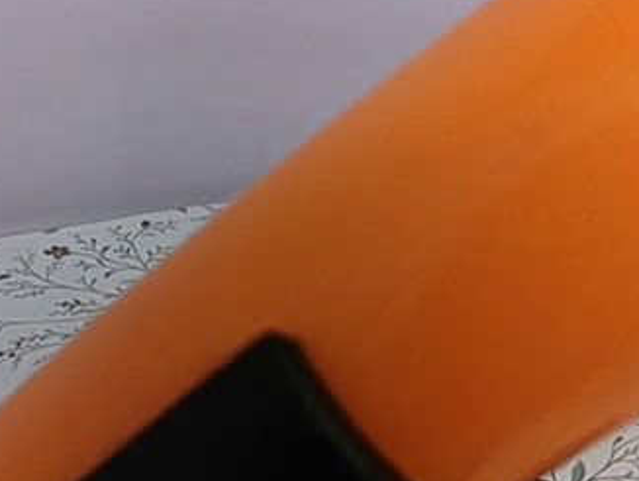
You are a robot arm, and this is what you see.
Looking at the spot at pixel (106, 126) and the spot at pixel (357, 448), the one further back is the spot at pixel (106, 126).
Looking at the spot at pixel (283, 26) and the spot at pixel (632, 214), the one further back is the spot at pixel (283, 26).
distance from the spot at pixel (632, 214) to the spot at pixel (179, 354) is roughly 33 mm
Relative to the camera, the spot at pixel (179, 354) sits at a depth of 48 mm.
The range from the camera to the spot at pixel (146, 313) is 51 mm.
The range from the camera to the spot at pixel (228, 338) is 47 mm.
